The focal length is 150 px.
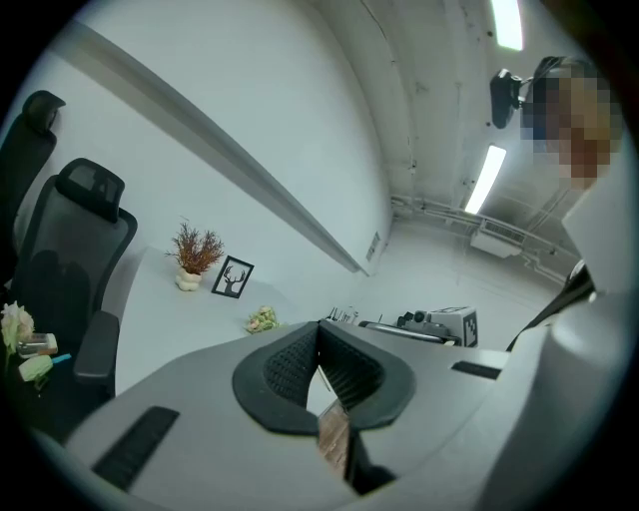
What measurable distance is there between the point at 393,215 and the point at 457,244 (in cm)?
159.8

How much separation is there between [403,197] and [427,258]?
139.7cm

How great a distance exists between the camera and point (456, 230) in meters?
2.56

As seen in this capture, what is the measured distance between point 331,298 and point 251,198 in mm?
2028

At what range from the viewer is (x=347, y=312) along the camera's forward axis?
2.89 meters

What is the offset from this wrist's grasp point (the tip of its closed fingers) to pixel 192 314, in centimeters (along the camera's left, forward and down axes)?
(43.0, 28.8, 16.2)

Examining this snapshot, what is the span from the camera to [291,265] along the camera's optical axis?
4.899ft

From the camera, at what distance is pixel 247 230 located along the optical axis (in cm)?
102.4

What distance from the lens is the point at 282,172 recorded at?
92.1 centimetres

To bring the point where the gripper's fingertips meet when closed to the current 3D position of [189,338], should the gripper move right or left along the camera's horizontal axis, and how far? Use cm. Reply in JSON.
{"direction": "left", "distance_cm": 35.9}

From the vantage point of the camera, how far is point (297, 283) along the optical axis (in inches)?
64.96

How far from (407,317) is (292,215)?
276.0cm

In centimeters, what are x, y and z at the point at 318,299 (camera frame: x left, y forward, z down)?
(-0.8, 210.8, 70.6)

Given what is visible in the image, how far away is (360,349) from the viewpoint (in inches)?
2.68

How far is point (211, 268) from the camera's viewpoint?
85.9 centimetres

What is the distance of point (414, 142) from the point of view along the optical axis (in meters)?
1.64

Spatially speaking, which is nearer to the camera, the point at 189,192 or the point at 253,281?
the point at 189,192

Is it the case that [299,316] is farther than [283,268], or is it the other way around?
[283,268]

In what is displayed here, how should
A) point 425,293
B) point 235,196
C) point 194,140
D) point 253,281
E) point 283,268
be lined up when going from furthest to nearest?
point 425,293
point 283,268
point 253,281
point 235,196
point 194,140

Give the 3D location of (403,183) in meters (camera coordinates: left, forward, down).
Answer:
(-1.535, 2.324, -1.212)

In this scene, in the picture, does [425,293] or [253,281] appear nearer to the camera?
[253,281]

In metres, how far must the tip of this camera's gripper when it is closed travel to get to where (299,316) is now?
0.92

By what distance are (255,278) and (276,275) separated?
222mm

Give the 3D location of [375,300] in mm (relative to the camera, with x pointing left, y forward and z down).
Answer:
(-1226, 2950, 1048)

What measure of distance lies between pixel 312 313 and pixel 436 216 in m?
3.00

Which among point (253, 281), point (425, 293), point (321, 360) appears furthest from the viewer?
point (425, 293)

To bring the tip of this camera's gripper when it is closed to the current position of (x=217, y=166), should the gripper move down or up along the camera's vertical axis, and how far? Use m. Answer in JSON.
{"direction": "up", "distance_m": 0.564}
